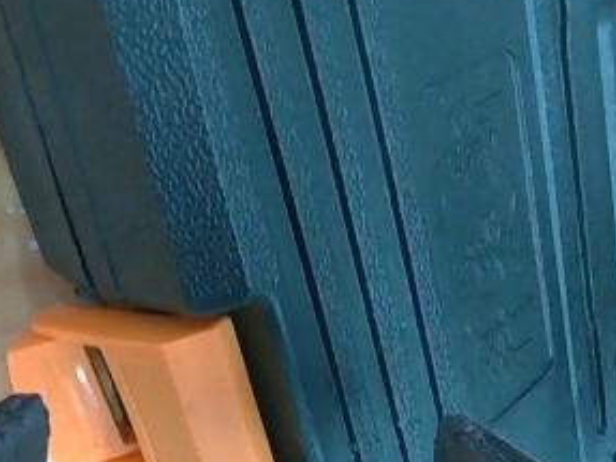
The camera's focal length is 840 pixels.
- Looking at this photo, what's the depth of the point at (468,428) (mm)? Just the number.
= 133
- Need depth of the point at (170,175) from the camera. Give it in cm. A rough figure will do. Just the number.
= 13
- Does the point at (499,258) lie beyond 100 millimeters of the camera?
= Yes
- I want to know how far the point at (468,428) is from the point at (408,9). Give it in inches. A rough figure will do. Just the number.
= 3
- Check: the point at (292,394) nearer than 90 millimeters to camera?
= No
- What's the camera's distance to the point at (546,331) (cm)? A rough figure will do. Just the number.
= 20
